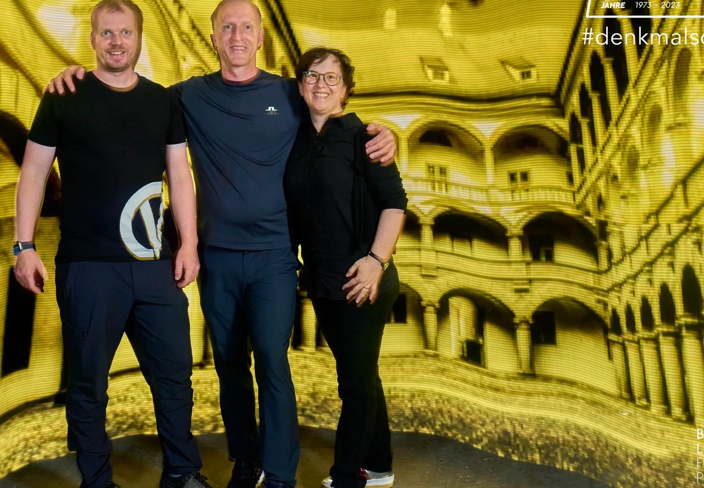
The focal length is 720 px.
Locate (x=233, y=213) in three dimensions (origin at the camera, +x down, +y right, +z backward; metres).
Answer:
(-0.10, -0.38, -2.32)

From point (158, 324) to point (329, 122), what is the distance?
0.87 metres

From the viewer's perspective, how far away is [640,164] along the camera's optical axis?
9.16 ft

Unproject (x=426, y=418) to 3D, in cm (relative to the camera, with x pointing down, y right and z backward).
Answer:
(80, 35, -334)

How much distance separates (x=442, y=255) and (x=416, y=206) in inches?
10.2

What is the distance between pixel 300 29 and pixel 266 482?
6.36 ft

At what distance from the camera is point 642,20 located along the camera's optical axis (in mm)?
2723

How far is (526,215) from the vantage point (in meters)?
3.15

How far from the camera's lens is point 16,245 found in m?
2.36

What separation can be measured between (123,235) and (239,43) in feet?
2.36

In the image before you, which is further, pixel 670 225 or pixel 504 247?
pixel 504 247

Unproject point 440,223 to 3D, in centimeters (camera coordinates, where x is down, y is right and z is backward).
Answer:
(-9, 40, -330)

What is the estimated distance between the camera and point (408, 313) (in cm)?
340

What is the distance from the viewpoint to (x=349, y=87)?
7.83 feet

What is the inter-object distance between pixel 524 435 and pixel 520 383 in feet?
0.79

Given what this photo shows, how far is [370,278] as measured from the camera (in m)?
2.28

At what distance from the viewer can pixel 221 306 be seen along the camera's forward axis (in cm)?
238

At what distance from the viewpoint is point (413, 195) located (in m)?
3.29

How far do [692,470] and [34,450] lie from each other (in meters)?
2.57

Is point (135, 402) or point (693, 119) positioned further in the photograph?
point (135, 402)

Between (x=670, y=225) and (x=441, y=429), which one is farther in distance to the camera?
(x=441, y=429)
